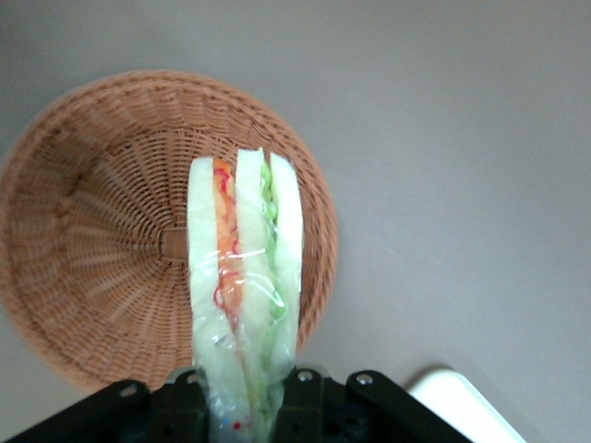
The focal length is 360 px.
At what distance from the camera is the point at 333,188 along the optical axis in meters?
0.36

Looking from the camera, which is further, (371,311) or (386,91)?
(371,311)

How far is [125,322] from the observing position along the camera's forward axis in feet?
1.15

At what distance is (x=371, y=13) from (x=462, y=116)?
135 mm

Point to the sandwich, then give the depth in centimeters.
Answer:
(242, 278), 12.7 centimeters

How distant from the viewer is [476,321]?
0.39 m

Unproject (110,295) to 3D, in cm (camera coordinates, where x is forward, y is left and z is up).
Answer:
(34.2, 18.0, -6.7)

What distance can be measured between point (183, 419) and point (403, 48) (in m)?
0.37

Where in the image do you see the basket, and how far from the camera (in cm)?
[102, 240], 33.7 cm

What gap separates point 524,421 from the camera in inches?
15.90

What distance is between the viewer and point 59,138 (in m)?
0.30

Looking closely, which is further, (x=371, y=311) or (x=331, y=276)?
(x=371, y=311)

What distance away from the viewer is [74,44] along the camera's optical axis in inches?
13.03

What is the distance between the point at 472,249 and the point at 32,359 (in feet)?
1.53

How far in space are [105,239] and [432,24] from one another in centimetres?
37.8

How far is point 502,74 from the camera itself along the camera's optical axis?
358 mm

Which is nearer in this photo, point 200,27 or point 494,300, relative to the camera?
point 200,27

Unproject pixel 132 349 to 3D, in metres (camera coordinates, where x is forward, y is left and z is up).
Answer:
(0.346, 0.161, -0.120)

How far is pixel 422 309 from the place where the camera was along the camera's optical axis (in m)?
0.38
